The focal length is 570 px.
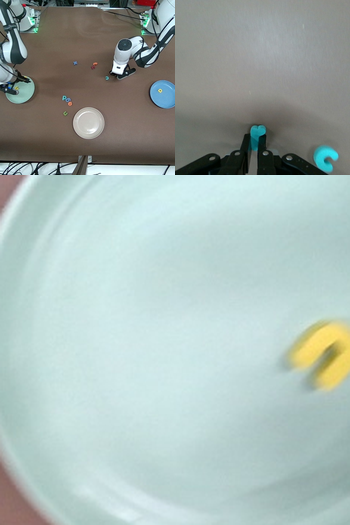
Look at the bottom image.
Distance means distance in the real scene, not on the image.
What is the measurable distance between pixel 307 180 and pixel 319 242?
0.023 metres

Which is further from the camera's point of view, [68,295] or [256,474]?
[256,474]

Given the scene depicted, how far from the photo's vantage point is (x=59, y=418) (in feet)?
0.765

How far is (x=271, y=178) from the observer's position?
0.218m

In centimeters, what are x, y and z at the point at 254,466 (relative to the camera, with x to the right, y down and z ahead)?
(3.5, 5.1, 24.7)

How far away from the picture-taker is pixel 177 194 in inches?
8.60

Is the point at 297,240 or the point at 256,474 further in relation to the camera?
the point at 256,474

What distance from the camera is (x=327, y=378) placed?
23.1cm

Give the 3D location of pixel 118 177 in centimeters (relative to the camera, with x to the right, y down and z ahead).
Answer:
(-2.0, -6.1, 21.3)

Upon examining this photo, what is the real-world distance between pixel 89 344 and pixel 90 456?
0.158ft

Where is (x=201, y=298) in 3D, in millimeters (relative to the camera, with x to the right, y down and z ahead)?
(10, -20, 229)

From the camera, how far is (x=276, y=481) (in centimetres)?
24.8

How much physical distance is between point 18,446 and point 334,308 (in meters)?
0.136

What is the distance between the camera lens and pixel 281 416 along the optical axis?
242 millimetres

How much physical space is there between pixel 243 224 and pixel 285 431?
3.45 inches

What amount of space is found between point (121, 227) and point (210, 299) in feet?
0.142

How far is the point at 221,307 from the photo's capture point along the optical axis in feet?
0.754

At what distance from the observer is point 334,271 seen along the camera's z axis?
0.228 meters

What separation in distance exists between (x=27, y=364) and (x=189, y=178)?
0.305 ft

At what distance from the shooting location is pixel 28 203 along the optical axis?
0.197m
